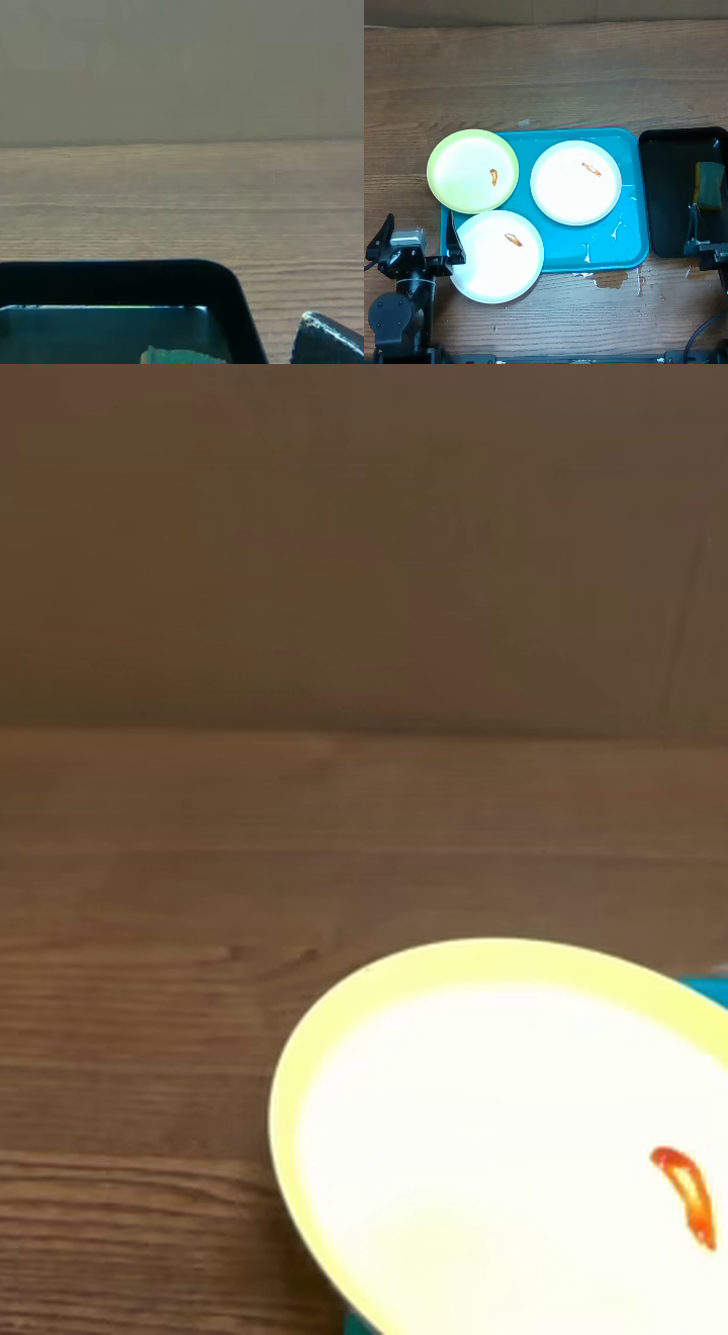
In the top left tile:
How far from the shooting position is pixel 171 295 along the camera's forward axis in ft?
1.16

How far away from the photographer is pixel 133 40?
1.866 ft

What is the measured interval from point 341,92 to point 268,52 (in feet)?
0.36

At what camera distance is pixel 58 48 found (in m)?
0.56

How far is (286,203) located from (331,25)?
234 millimetres

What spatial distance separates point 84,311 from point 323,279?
0.19 meters

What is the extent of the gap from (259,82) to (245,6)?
97mm

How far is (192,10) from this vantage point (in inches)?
22.19

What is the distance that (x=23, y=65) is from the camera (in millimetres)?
560

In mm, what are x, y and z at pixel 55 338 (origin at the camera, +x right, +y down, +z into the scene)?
(-89, 111, 322)

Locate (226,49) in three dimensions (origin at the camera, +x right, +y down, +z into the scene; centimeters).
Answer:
(5.1, -16.2, 59.3)

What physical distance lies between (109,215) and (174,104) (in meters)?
0.20

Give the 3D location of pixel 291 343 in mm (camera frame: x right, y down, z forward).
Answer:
(71, 109, 348)

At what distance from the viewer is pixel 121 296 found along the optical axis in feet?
1.15

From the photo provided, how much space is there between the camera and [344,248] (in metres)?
0.45

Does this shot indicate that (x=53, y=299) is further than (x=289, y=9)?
No

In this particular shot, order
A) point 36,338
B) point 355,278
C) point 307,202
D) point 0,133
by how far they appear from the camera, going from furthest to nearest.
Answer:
1. point 0,133
2. point 307,202
3. point 355,278
4. point 36,338

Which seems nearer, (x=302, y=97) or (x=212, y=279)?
(x=212, y=279)

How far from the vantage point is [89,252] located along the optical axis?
418 millimetres

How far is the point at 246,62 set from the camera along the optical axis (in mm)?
606

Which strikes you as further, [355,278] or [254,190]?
[254,190]

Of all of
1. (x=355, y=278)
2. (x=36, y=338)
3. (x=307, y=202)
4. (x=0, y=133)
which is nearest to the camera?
(x=36, y=338)

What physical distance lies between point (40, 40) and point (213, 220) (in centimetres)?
30.0
